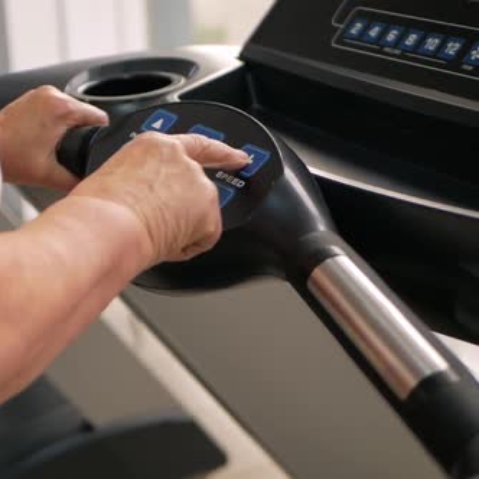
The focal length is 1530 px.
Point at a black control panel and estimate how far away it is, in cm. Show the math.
Location: (215, 129)
Edges: (114, 123), (280, 175)
Size in pixels = sqrt((280 - 114)^2 + (175 - 123)^2) = 174 px
Physical size ≈ 12.8 cm
Depth = focal length * physical size / size in pixels = 1530 * 12.8 / 174 = 112.6 cm
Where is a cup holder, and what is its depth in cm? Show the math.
Location: (132, 80)
Edges: (65, 90), (196, 69)
Size in pixels = sqrt((196 - 65)^2 + (90 - 69)^2) = 133 px
Physical size ≈ 11.8 cm
Depth = focal length * physical size / size in pixels = 1530 * 11.8 / 133 = 135.7 cm
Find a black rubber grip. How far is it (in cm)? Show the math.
Location: (77, 150)
Edges: (69, 170), (84, 127)
Size in pixels = sqrt((84 - 69)^2 + (170 - 127)^2) = 46 px
Physical size ≈ 3.6 cm
Depth = focal length * physical size / size in pixels = 1530 * 3.6 / 46 = 119.7 cm
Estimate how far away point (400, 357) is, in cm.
92.5
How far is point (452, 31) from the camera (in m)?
1.118
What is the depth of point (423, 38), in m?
1.139
